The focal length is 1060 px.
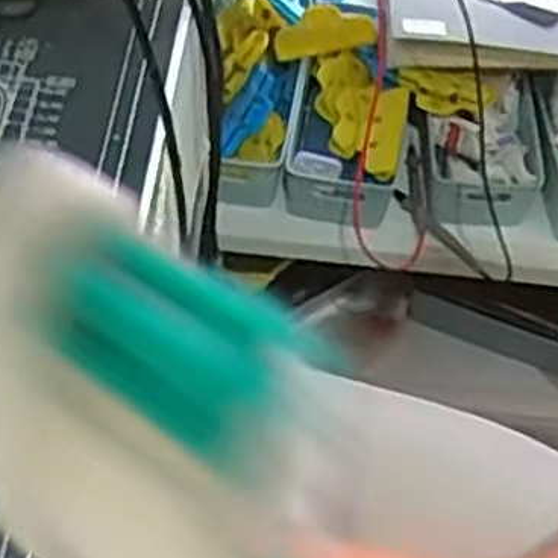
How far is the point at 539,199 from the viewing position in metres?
0.976

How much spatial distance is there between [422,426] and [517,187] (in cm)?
43.3

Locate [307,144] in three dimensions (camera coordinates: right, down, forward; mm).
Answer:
(27, -130, 1012)

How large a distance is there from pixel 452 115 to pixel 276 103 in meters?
0.174

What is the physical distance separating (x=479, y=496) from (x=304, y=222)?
0.463 metres

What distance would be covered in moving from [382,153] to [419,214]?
0.077 meters

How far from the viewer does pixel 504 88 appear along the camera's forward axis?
1.019 metres

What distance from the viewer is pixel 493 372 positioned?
126.7cm

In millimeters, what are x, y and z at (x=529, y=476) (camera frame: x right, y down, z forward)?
(136, 106, 582)

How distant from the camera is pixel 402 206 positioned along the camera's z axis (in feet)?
3.382

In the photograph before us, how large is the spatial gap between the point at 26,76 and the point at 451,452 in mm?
305

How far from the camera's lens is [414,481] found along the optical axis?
56.1 centimetres

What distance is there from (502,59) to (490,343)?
0.387 m

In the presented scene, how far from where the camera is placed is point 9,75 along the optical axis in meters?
0.435

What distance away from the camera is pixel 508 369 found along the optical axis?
4.144ft

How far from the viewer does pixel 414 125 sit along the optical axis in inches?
40.84

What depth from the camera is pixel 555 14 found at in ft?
3.389

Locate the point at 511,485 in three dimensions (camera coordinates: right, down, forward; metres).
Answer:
(0.125, 0.110, 0.576)
